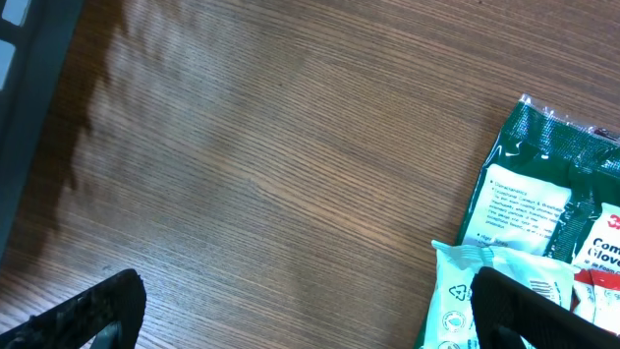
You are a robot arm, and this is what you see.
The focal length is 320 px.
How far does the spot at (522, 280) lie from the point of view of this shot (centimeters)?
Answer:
around 18.2 cm
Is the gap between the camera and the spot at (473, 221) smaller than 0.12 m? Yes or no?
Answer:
no
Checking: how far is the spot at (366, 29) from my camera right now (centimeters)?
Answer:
around 21.1 cm
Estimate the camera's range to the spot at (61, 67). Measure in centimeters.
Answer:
around 22.0 cm
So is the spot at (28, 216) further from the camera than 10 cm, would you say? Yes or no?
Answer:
yes
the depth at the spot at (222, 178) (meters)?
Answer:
around 0.217 m
